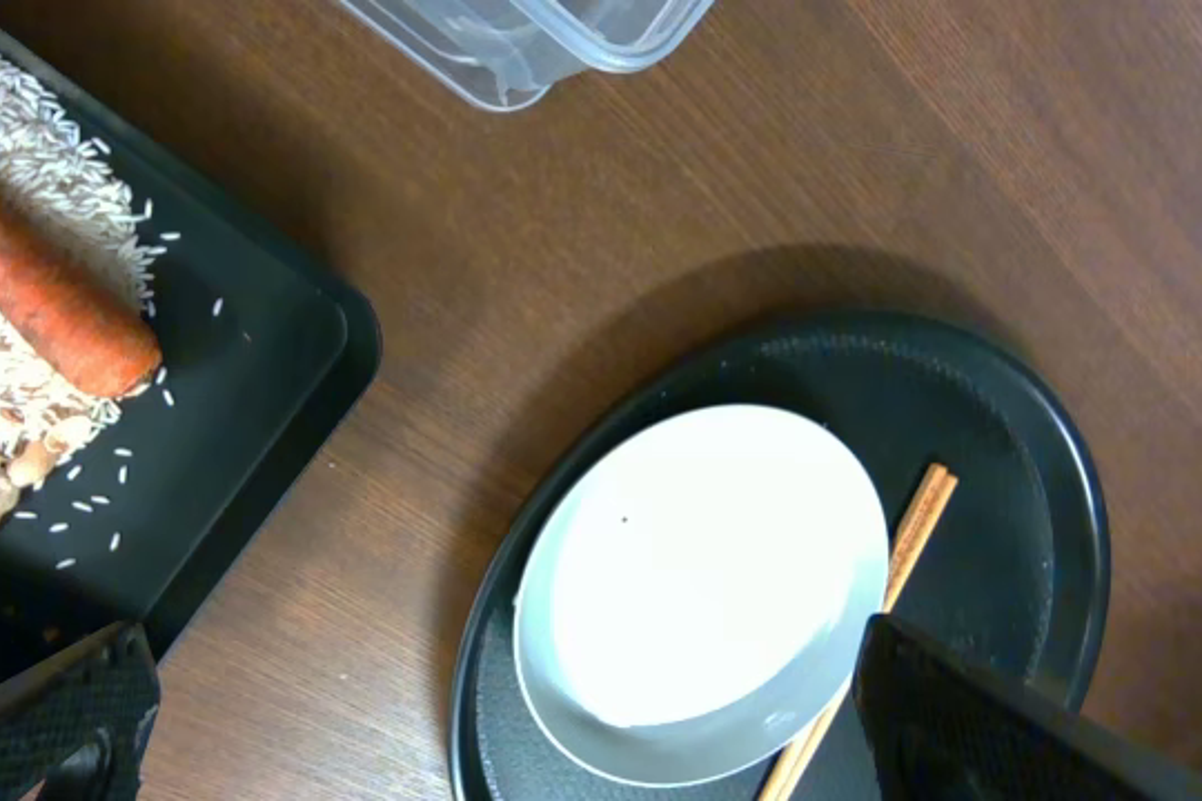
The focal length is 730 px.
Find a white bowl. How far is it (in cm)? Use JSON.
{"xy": [704, 579], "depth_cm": 34.3}
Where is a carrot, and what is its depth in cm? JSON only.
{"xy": [72, 319], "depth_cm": 22.5}
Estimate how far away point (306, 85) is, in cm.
26.0
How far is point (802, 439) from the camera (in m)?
0.329
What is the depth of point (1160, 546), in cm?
42.6
